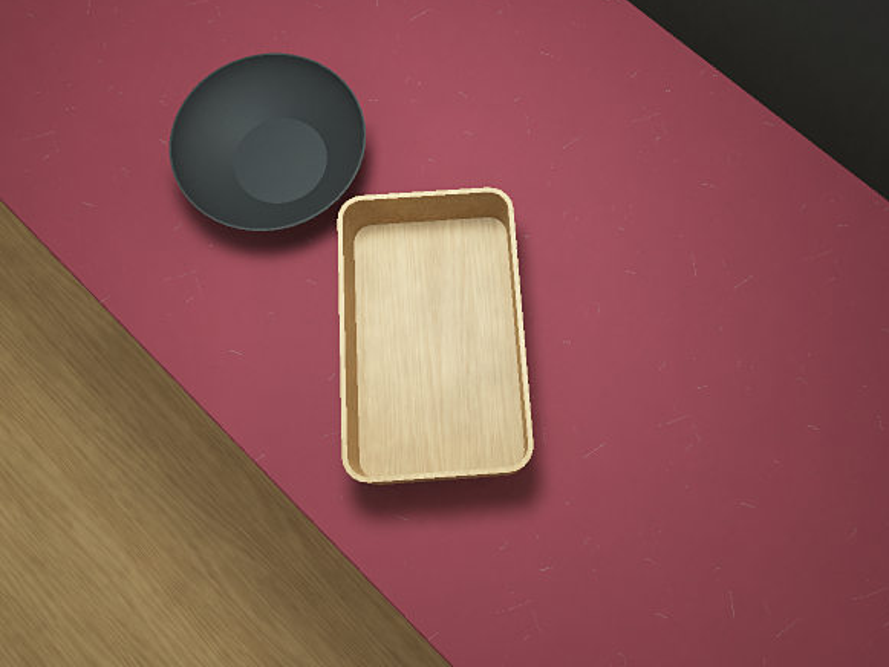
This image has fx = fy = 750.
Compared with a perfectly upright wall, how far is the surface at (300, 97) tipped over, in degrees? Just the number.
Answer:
52
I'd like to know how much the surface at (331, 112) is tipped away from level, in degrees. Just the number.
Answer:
40
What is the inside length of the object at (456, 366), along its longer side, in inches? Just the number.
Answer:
9.3
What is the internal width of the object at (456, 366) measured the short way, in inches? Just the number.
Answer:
5.7
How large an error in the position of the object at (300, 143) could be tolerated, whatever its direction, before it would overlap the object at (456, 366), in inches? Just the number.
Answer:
0.5
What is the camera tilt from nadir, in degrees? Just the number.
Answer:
13
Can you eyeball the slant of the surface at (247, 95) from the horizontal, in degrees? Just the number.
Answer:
41
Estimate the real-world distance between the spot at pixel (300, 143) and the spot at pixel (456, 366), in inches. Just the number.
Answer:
10.6
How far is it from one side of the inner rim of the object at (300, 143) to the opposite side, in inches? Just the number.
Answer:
6.9
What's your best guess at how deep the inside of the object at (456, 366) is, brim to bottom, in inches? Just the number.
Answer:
2.3
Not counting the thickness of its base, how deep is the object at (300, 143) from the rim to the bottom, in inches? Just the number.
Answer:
1.7
